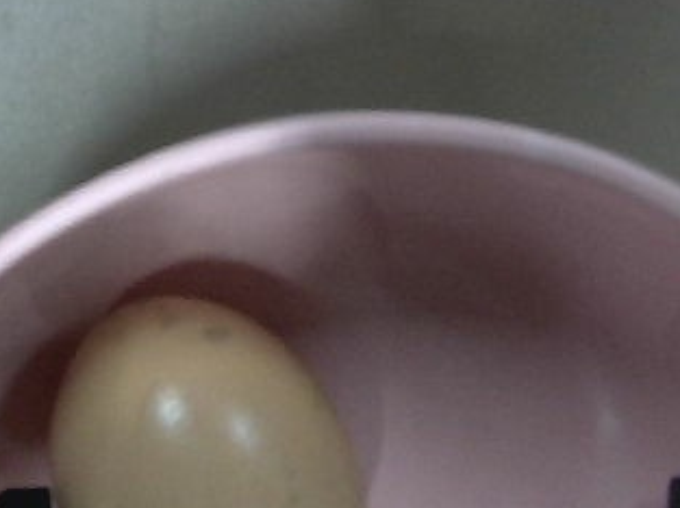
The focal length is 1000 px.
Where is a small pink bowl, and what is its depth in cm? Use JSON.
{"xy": [550, 339], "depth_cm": 15.7}
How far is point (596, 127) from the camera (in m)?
0.163
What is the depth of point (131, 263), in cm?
14.7
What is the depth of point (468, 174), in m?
0.129
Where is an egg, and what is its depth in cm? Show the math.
Location: (200, 502)
Opposite edges: (53, 480), (361, 480)
Span in pixels = 361 − 53 = 308 px
True span ≈ 4.4 cm
Distance = focal length × true span / span in pixels = 1000 × 4.4 / 308 = 14.3 cm
